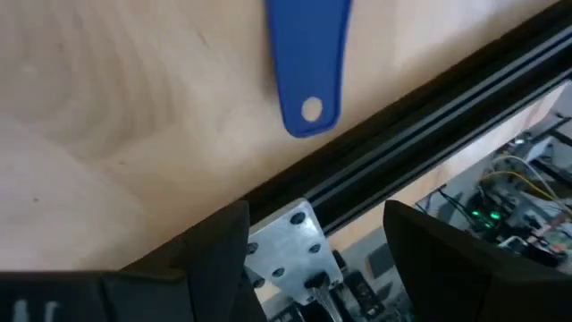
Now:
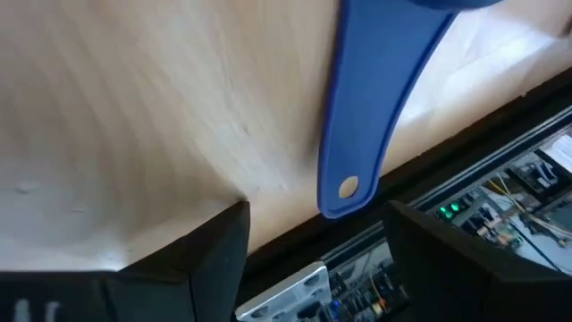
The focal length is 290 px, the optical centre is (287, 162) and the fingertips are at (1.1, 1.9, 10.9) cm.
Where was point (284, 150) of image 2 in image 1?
[244, 68]
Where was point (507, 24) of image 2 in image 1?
out of view
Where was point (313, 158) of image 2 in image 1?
[272, 82]
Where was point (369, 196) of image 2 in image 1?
[336, 119]
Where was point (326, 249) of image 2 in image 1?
[310, 186]
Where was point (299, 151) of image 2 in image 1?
[259, 73]
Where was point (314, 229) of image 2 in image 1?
[298, 168]
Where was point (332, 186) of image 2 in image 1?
[294, 105]
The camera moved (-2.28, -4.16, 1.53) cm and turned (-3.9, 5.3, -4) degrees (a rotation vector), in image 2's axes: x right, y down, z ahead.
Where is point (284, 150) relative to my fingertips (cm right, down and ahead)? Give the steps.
Same point in image 1: (244, 68)
Lens distortion: small
Corrected for the turn = (244, 68) rotated by (3.9, -5.3, 4) degrees = (222, 40)
Shift in y = 40 - 150 = -110 px
Pixels from centre = 40 - 162 = -122 px
Depth = (focal length · move down - pixels from centre · move ahead) / shift = (290 · (-4.16) - (-122) · 1.53) / (-110) = (-1206.4 - (-186.66)) / (-110) = -1019.74 / (-110) = 9.3 cm
Right of the camera = (x - centre x) · depth / focal length = (284 - 287) · 9.3 / 290 = -0.1 cm
Down from the camera = (y - centre y) · depth / focal length = (150 - 162) · 9.3 / 290 = -0.4 cm
From the fingertips = (right, down, depth) - fingertips = (-0.1, -0.4, 9.3) - (1.1, 1.9, 10.9) = (-1.2, -2.3, -1.6) cm
Between the fingers? no
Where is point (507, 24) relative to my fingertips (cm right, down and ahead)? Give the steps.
Same point in image 1: out of view, so can't triangulate
Depth by eye ≈ 10.0 cm
Right of the camera = (x - centre x) · depth / focal length = (507 - 287) · 10.0 / 290 = 7.6 cm
Down from the camera = (y - centre y) · depth / focal length = (24 - 162) · 10.0 / 290 = -4.8 cm
From the fingertips = (right, down, depth) - fingertips = (7.6, -4.8, 10.0) - (1.1, 1.9, 10.9) = (6.5, -6.7, -0.9) cm
Between the fingers? no
